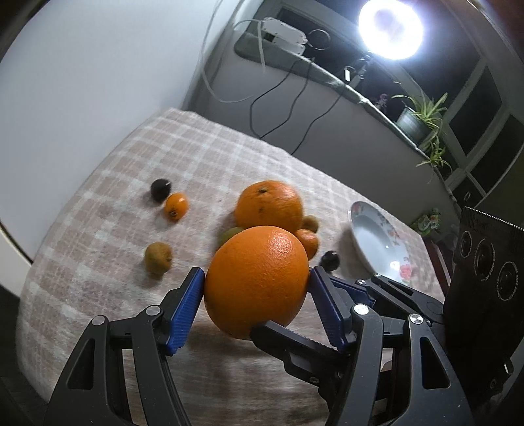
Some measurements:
Width of the small tangerine at (176, 205) please. A rough figure will do.
Answer: 1 inch
Distance of the brownish fruit at (158, 257) relative to the checked tablecloth at (108, 210)? A rough figure will do.
Answer: 3 inches
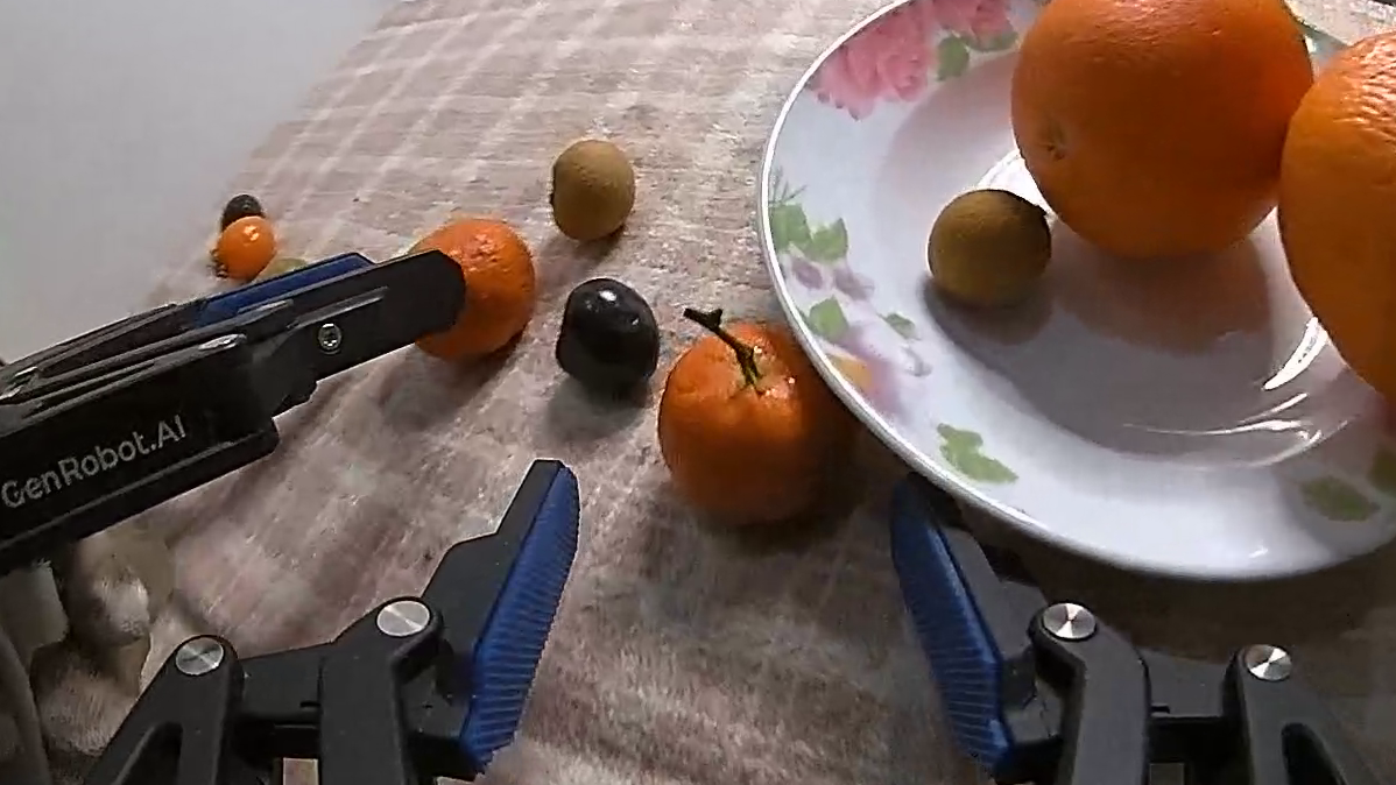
Width of the dark fruit at (607, 339) please. A rough figure will do.
Answer: 1 inch
Distance of the stemmed mandarin at (753, 421) relative to the floral plate at (840, 217)? A rough figure will do.
Answer: 2 inches
